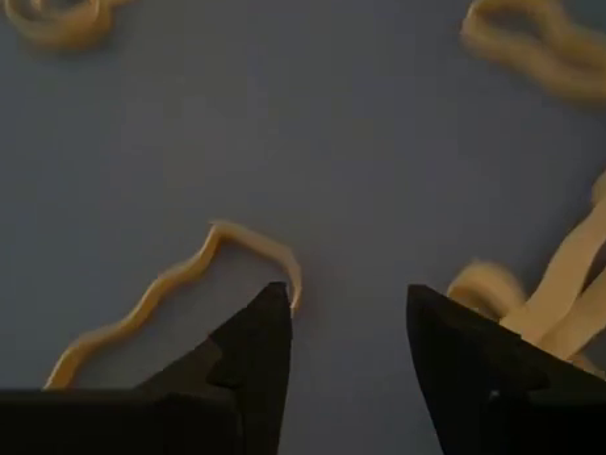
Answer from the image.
From the point at (395, 366), how far is the point at (197, 65) (cm)?
21.1
Quick one: the point at (197, 65) nearer the lens than the point at (272, 426)? Yes or no?
no
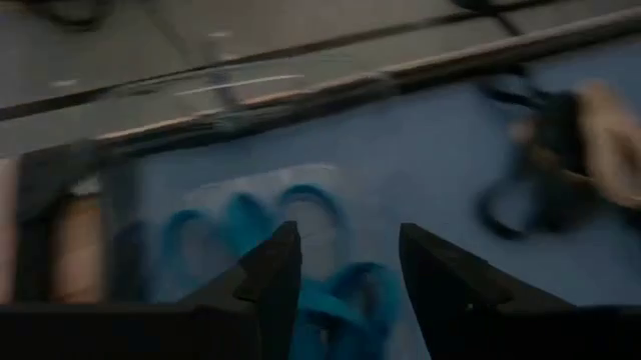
From the point at (521, 173), how far is the point at (474, 99) (cm)?
9.1
Quick one: the point at (529, 247) nearer the lens than the point at (446, 153)? Yes or no?
yes
